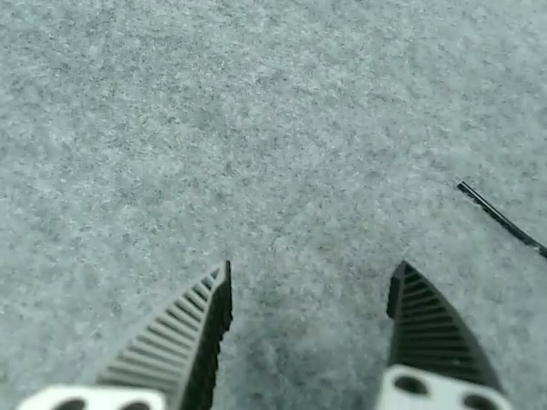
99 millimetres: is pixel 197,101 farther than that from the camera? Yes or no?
yes
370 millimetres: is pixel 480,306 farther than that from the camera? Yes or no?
no
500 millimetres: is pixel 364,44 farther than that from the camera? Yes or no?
no
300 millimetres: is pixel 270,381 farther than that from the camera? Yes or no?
no
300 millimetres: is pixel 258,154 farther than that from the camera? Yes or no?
no
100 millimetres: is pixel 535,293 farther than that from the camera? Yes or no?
yes
